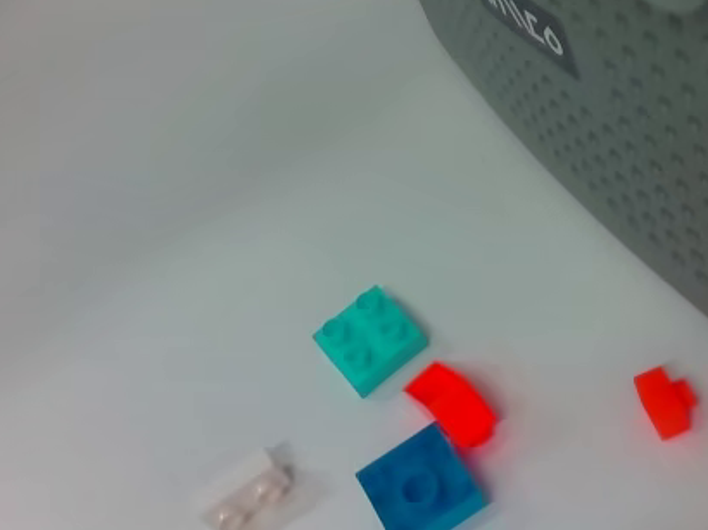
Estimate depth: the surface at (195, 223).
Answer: ~46.5 cm
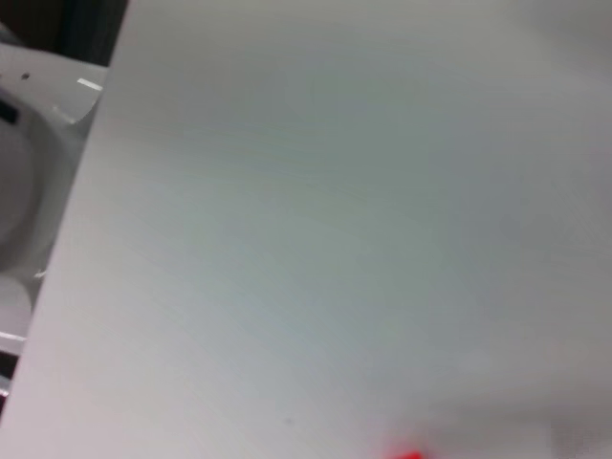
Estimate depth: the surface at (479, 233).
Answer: ~22.5 cm
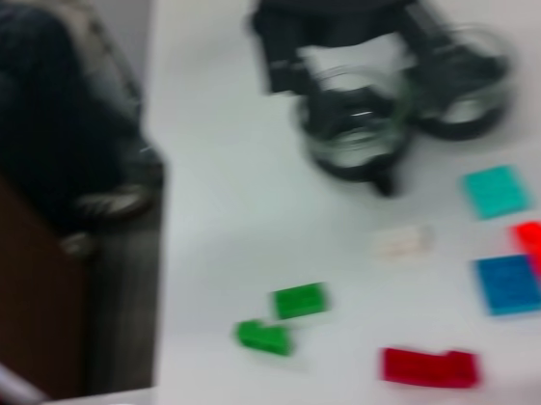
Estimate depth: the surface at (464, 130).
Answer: ~39.1 cm
